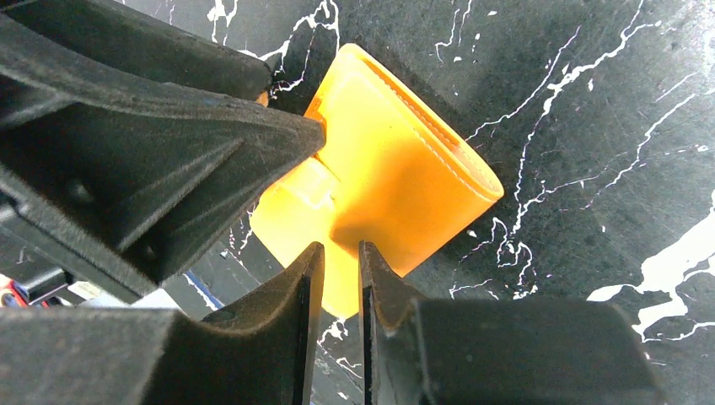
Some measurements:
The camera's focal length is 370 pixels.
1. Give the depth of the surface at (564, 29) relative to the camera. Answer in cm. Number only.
10.5
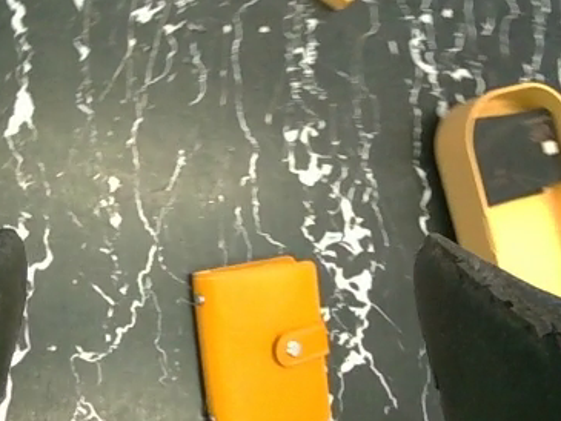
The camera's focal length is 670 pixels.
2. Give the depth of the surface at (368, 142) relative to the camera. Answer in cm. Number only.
47.3
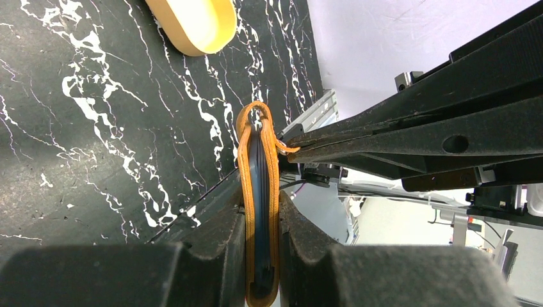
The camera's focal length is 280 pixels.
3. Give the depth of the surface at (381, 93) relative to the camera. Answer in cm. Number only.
67.7
